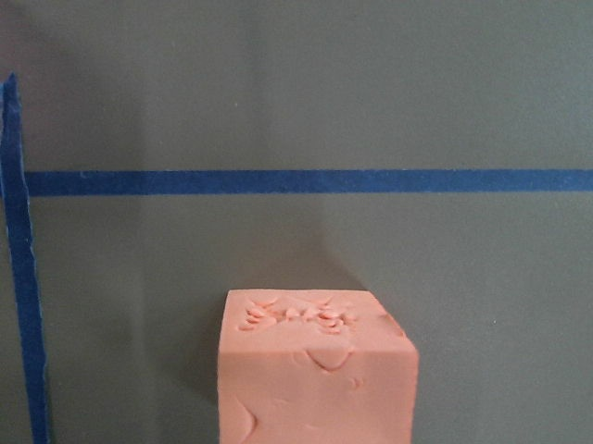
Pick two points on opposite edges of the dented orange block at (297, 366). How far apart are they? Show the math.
Real size ≈ 6.0 cm
Edges: (218, 366), (417, 366)
Apparent size = 417 - 218 = 199 px
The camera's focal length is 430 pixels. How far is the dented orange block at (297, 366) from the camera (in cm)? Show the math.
Distance from the camera = focal length * real size / apparent size = 430 * 6.0 / 199 = 13.0 cm
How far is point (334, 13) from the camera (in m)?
0.168
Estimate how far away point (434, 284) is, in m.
0.192
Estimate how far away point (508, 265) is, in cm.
19.4
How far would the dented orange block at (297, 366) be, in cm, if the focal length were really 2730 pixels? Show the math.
Distance from the camera = focal length * real size / apparent size = 2730 * 6.0 / 199 = 82.3 cm
